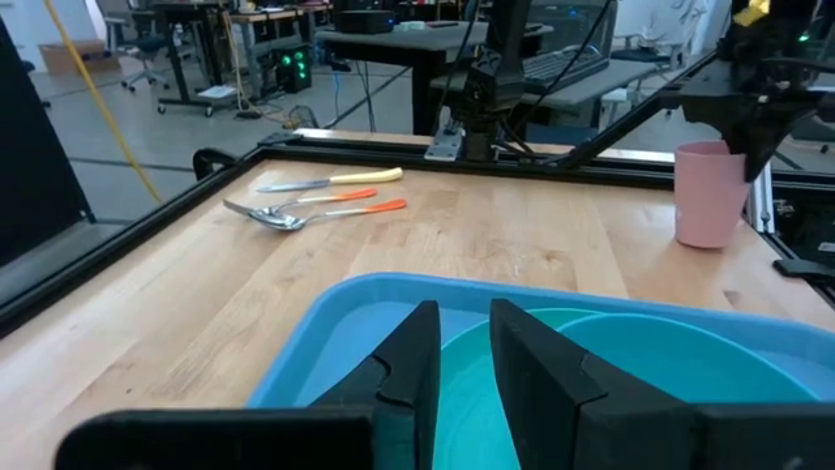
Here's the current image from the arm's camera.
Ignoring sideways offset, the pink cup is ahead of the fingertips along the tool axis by 0.333 metres.
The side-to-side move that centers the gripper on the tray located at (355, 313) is 0.069 metres to the left.
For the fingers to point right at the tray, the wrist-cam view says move down.
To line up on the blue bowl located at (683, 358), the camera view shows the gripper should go down.
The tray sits 0.377 metres from the camera.
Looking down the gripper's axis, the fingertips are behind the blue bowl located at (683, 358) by 0.113 metres.
